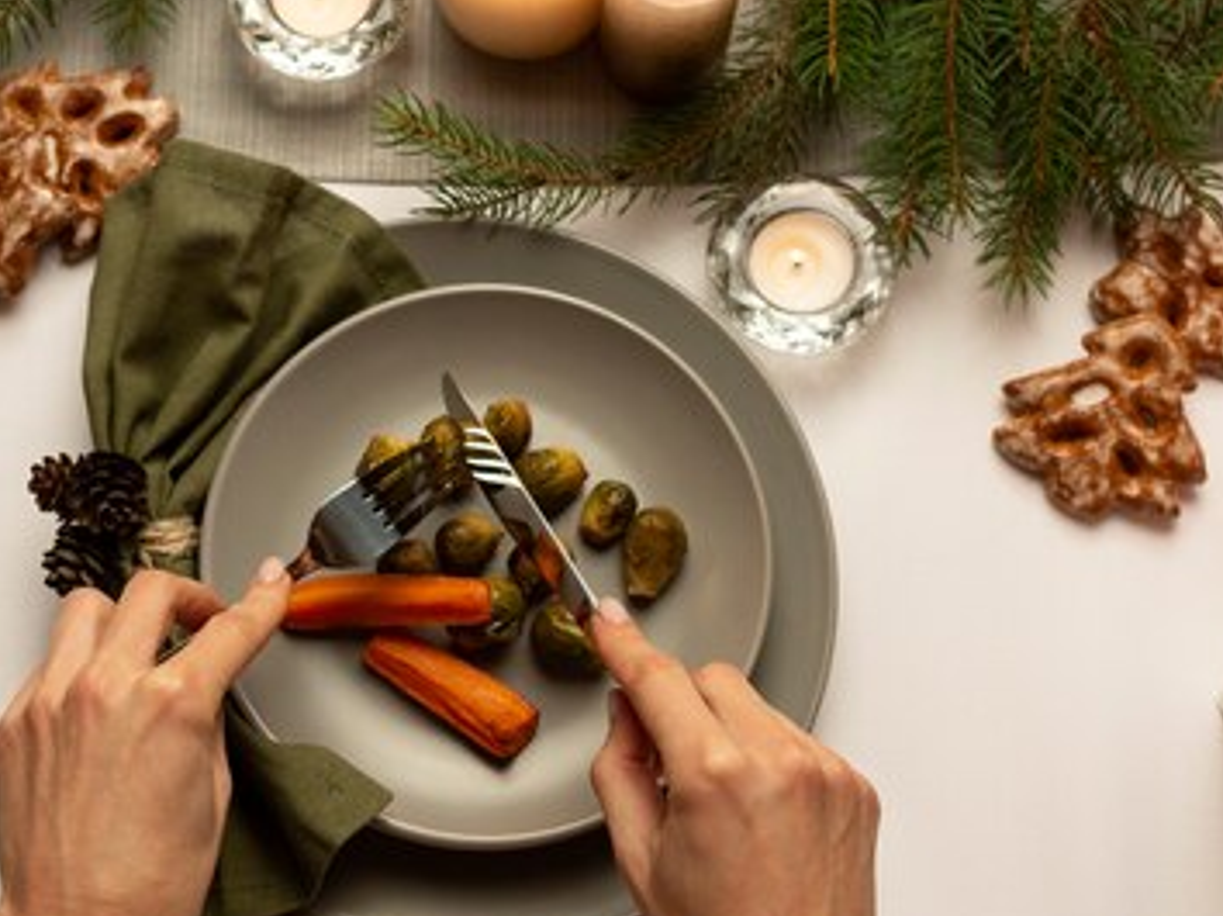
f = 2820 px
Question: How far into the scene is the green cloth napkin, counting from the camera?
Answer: Its depth is about 39.7 inches.

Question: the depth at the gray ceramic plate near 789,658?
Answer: Roughly 39.6 inches from the viewpoint.

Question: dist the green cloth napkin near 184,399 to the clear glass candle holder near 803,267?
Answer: It's about 9.1 inches.

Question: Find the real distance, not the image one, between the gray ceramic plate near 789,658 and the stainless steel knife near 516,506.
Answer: ~4.6 inches

